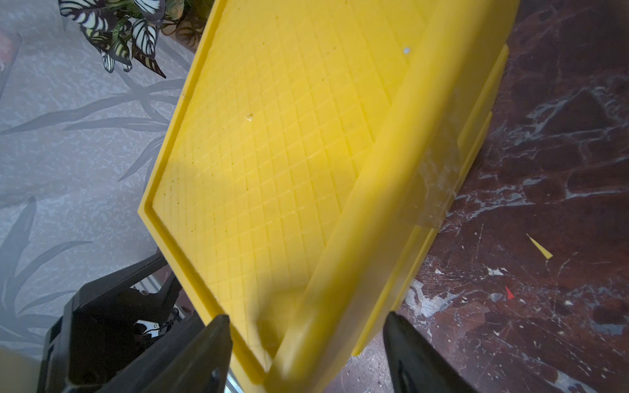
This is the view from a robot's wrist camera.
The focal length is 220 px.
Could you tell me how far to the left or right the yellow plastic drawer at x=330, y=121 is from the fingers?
right: 0.9 centimeters
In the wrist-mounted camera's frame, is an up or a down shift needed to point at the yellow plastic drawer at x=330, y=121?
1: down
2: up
2: up
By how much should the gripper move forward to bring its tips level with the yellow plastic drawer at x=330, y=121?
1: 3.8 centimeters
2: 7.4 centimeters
1: 3.8 centimeters
